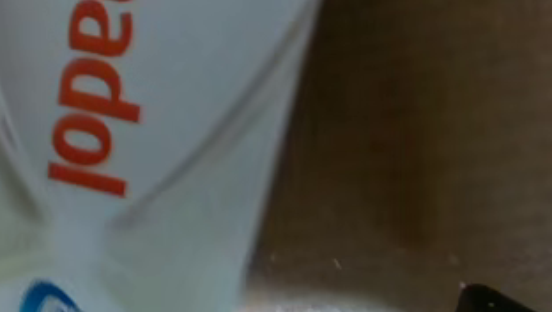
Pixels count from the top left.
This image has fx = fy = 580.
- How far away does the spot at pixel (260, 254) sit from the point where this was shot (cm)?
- Maybe 11.3 centimeters.
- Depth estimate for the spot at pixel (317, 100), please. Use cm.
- 10.5 centimeters, roughly.
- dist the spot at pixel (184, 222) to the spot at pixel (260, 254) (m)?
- I get 0.030 meters.
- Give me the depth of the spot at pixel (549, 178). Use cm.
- That's 11.2 centimeters.
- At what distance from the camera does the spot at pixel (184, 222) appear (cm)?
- That's 8.6 centimeters.
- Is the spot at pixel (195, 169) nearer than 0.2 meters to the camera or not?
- yes
